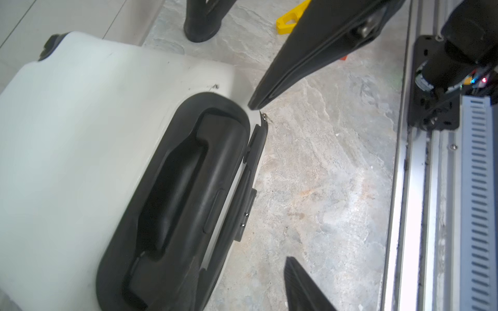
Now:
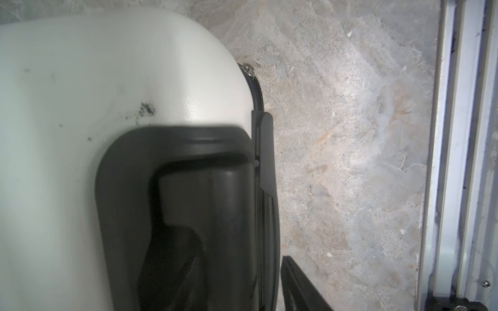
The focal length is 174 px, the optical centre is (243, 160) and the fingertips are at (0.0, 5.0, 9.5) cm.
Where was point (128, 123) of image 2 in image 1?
[206, 89]
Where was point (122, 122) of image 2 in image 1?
[204, 88]
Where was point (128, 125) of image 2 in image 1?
[206, 90]
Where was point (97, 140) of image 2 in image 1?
[192, 91]
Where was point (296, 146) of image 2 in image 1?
[284, 190]
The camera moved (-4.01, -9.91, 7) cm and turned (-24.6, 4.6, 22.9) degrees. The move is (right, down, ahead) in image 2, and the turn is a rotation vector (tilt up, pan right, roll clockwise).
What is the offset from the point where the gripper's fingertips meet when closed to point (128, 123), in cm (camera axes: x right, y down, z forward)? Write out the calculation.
In image 1: (206, 89)
Lens distortion: small, but non-square pixels can throw off triangulation
Estimated depth ~ 8.0 cm
Right of the camera = (x - centre x) * depth / focal length = (128 - 243) * 8.0 / 174 = -5.3 cm
Down from the camera = (y - centre y) * depth / focal length = (123 - 160) * 8.0 / 174 = -1.7 cm
From the fingertips = (right, down, depth) - fingertips = (-5.3, -1.7, 8.0) - (0.0, 5.0, 9.5) = (-5.3, -6.7, -1.5) cm
If I closed now, would that point be between the fingertips? no
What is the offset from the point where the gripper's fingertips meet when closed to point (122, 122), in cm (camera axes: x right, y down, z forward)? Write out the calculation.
In image 1: (204, 88)
Lens distortion: small, but non-square pixels can throw off triangulation
Estimated depth ~ 8.0 cm
Right of the camera = (x - centre x) * depth / focal length = (122 - 243) * 8.0 / 174 = -5.6 cm
Down from the camera = (y - centre y) * depth / focal length = (122 - 160) * 8.0 / 174 = -1.7 cm
From the fingertips = (right, down, depth) - fingertips = (-5.6, -1.7, 8.0) - (0.0, 5.0, 9.5) = (-5.6, -6.7, -1.5) cm
If I closed now, would that point be between the fingertips? no
